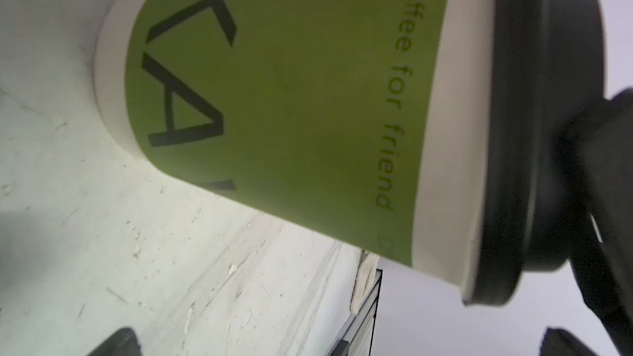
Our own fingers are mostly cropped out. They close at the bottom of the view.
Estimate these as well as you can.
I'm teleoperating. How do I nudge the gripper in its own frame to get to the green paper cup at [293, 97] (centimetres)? 1.2 centimeters to the left; 5.4 centimeters up; 1.8 centimeters forward
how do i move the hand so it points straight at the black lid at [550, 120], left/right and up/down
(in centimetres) 3.7 centimeters to the right; 5.6 centimeters up
